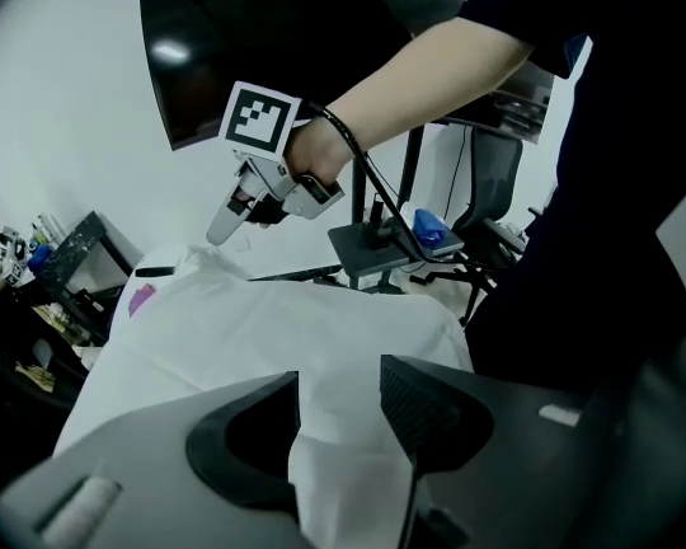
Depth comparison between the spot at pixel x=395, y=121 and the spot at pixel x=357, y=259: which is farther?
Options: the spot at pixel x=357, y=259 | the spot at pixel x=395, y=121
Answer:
the spot at pixel x=357, y=259
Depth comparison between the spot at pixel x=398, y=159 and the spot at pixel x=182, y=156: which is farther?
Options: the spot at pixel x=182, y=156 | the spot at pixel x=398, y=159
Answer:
the spot at pixel x=398, y=159
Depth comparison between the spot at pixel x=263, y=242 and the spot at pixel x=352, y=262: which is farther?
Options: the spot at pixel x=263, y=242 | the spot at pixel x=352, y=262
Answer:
the spot at pixel x=263, y=242
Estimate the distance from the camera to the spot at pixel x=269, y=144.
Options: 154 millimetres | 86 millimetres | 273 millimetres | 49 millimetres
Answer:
154 millimetres
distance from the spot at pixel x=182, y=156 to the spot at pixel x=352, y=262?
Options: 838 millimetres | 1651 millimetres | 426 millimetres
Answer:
838 millimetres
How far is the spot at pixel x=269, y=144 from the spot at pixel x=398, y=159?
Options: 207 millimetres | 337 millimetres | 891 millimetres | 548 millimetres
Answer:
891 millimetres
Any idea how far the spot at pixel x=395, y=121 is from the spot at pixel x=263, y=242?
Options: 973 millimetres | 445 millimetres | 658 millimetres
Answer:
973 millimetres
